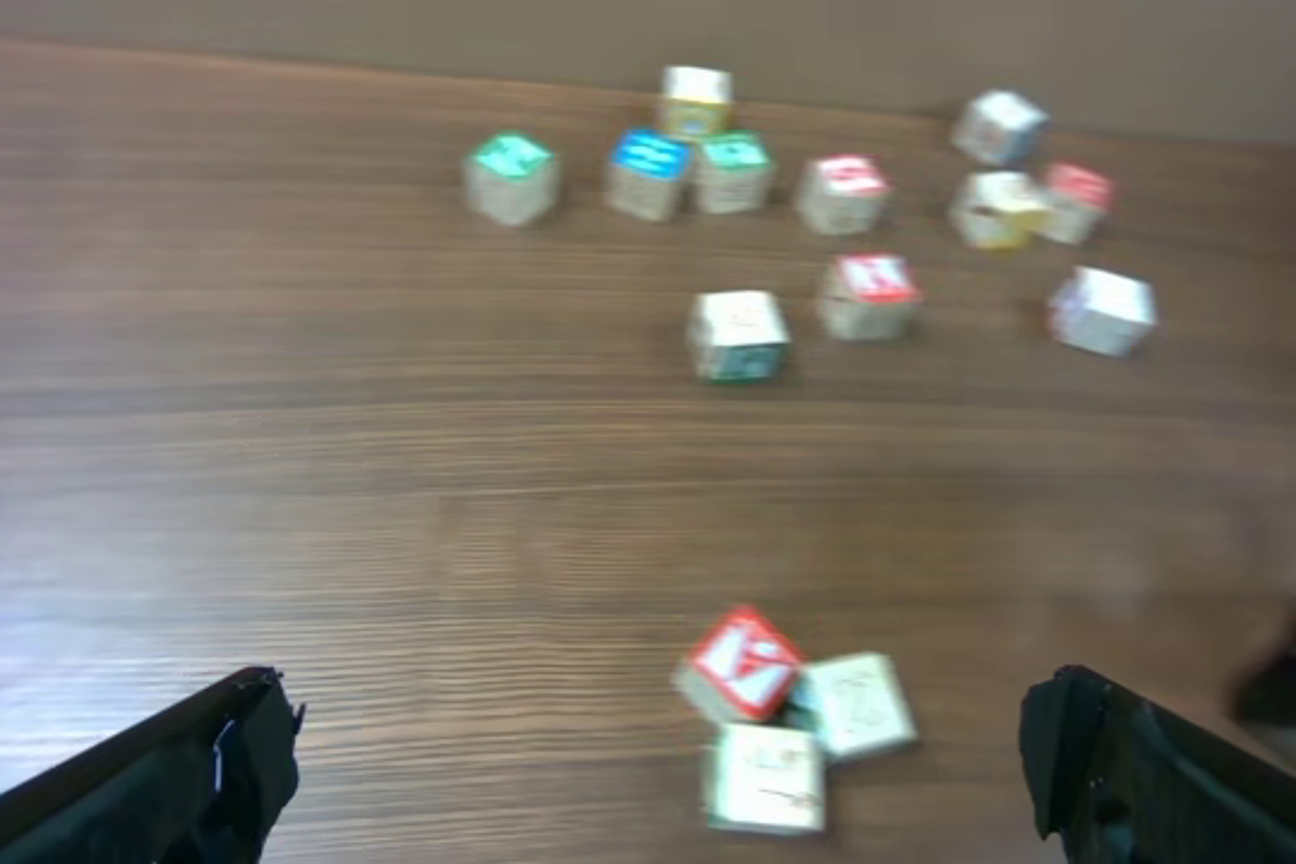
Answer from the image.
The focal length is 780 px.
If you moved straight from the lens to each object at the same pace, which trip, to the red-faced cube at pixel (x=735, y=675) or the cream cube at pixel (x=1002, y=121), would be slower?
the cream cube
In a mirrored, selfie-style preview of this shot, which way from the red-faced cube at pixel (x=735, y=675) is the cream cube at pixel (x=1002, y=121): left or right?
left
If you listed the objects in the order a Hebrew reader scans a line, which comes first, the cream cube at pixel (x=1002, y=121) or the red-faced cube at pixel (x=735, y=675)?
the cream cube
Would the cream cube at pixel (x=1002, y=121) need a longer hook than the red-faced cube at pixel (x=735, y=675) to pull it in to the camera?
yes
